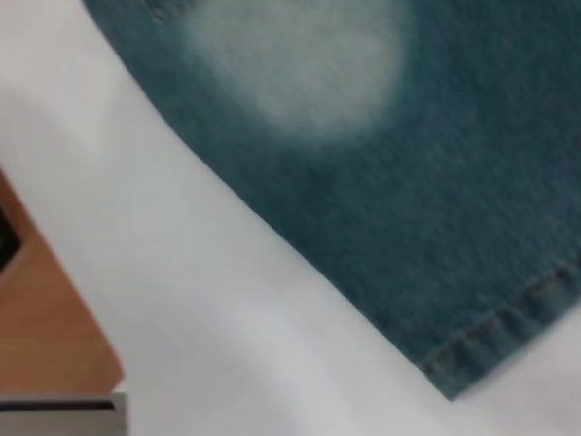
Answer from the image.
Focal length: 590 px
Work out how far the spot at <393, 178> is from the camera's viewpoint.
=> 26.1 cm
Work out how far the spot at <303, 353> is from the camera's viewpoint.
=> 25.8 cm
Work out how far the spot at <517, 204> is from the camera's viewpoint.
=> 23.3 cm
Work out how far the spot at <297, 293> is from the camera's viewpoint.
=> 26.7 cm
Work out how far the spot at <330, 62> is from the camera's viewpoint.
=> 29.3 cm
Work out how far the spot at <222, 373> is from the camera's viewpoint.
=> 27.3 cm
